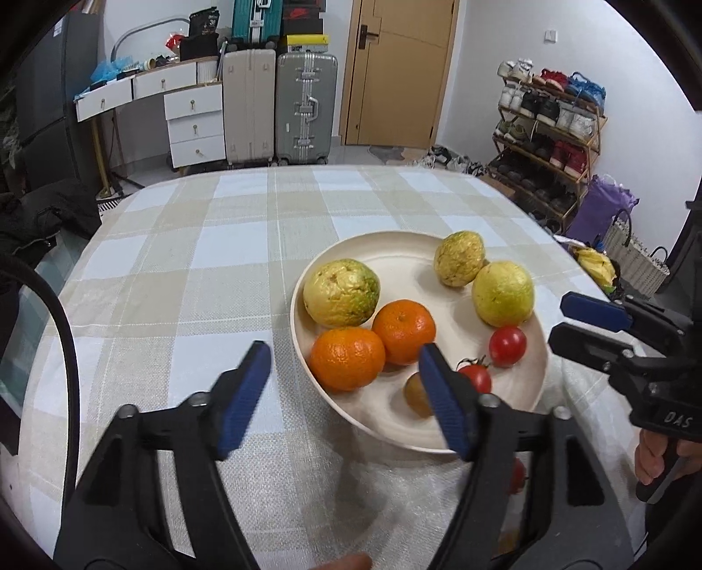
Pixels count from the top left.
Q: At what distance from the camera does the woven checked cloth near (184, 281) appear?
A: 207 mm.
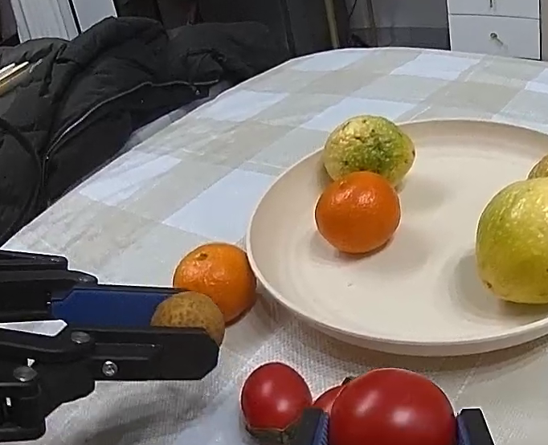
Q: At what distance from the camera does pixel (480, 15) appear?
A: 1541 mm.
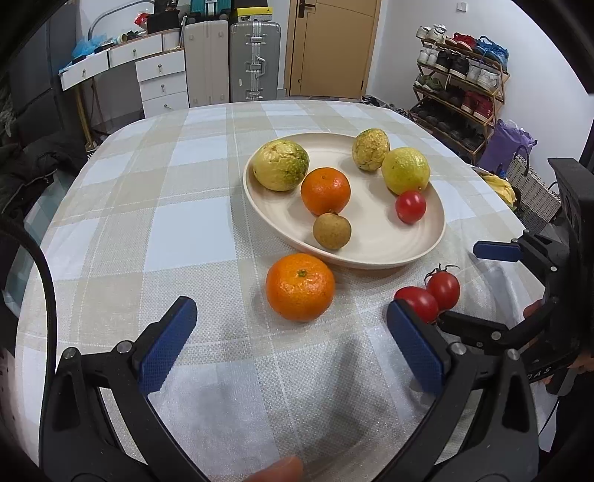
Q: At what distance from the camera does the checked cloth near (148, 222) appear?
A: 179 mm.
